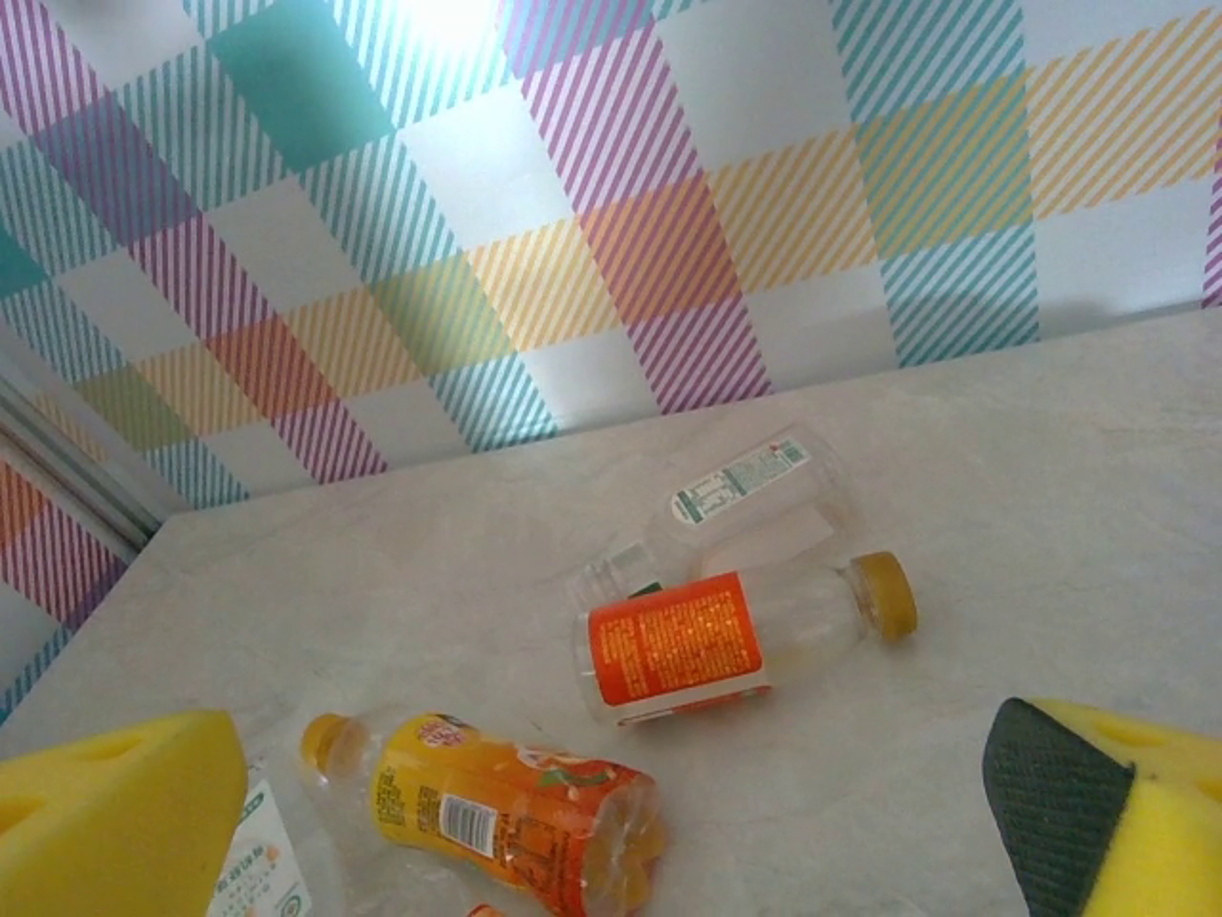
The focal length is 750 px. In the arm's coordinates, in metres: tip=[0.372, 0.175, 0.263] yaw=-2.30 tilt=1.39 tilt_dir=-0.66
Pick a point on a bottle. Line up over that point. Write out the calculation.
Bottle: at (732, 635)
Going straight down, the gripper lands: below the picture
Gap right in the picture ≈ -0.017 m
Gap up in the picture ≈ 0.169 m
Picture right, in the arm's axes = (cos(yaw), sin(yaw)) = (cos(-2.30), sin(-2.30)) = (-0.666, -0.746)
Picture up, in the arm's axes = (-sin(yaw), cos(yaw)) = (0.746, -0.666)
Move = gap right × picture right + gap up × picture up = -0.017 × (-0.666, -0.746) + 0.169 × (0.746, -0.666) = (0.137, -0.100) m
Goal = tip + move = (0.372, 0.175) + (0.137, -0.100) = (0.509, 0.075) m
Distance to move = √(0.137² + (-0.100)²) = 0.170 m
Already lined up (within 0.02 m)? 0.170 ≥ 0.02, so no
